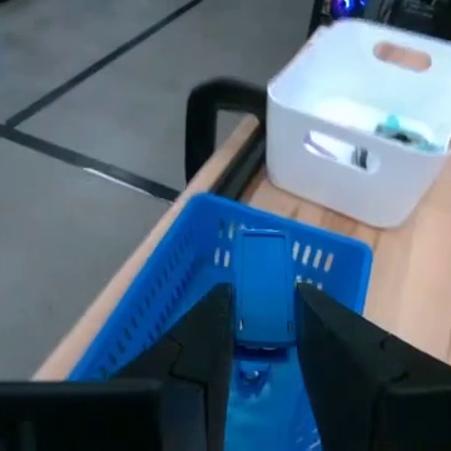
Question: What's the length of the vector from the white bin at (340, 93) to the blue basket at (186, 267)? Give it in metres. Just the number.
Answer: 0.283

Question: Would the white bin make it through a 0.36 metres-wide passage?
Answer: yes

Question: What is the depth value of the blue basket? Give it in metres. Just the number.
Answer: 0.257

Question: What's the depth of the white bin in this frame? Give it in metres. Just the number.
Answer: 0.431

